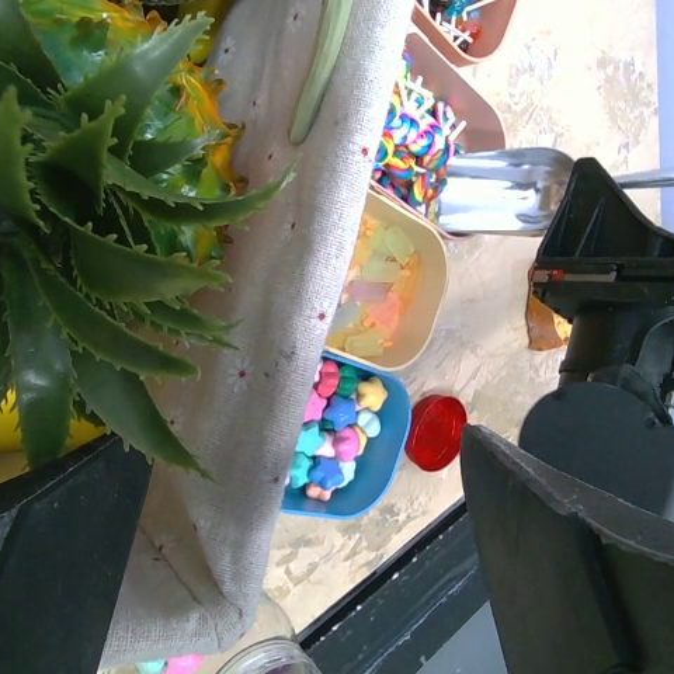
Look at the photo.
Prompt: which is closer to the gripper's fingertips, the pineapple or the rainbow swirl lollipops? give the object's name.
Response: The pineapple

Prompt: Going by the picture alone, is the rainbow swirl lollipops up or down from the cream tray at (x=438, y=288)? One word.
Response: Up

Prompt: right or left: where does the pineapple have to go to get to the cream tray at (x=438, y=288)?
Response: Right

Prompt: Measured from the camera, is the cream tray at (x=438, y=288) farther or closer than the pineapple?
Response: Farther

